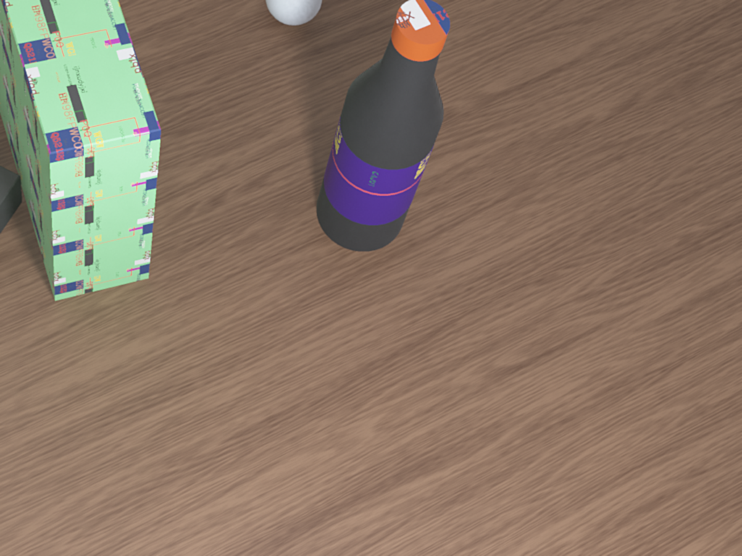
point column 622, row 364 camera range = 109.8 cm
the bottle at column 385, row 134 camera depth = 97.1 cm
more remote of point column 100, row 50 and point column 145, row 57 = point column 145, row 57
